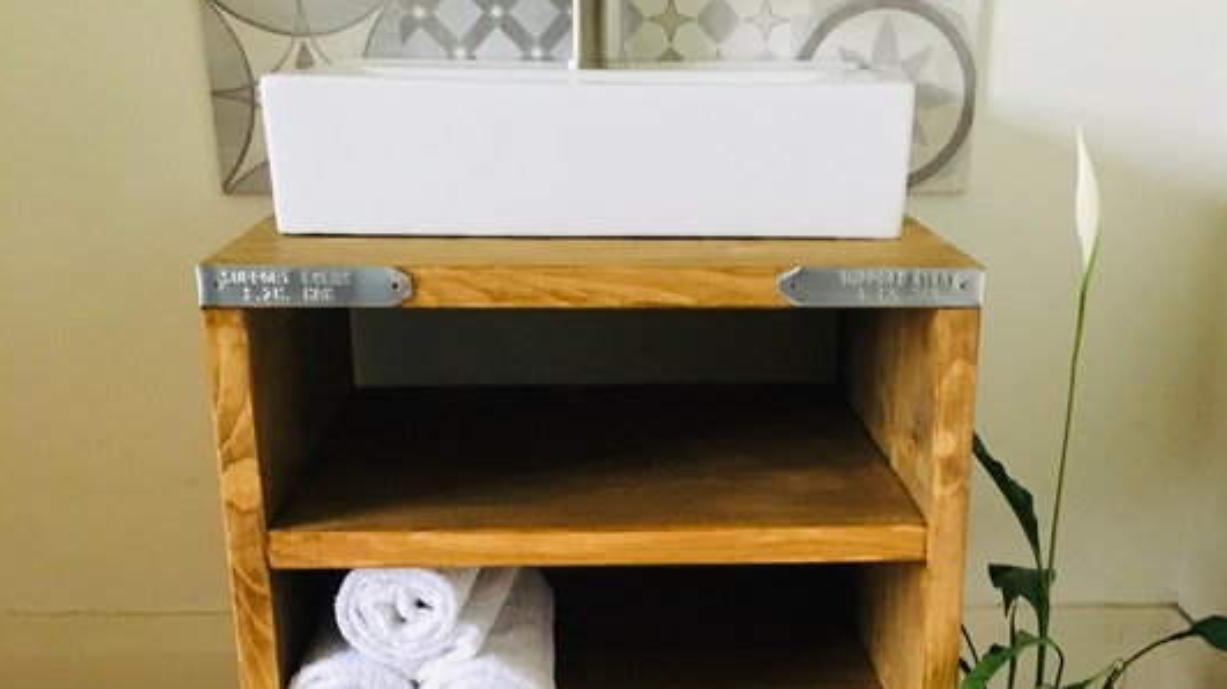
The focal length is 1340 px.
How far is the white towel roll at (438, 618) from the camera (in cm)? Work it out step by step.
Endpoints: (333, 604), (506, 603)
True size: about 14.6 cm
Apparent size = sqrt((506 - 333)^2 + (604 - 603)^2) = 173 px
Depth = focal length * true size / apparent size = 1340 * 14.6 / 173 = 113.1 cm
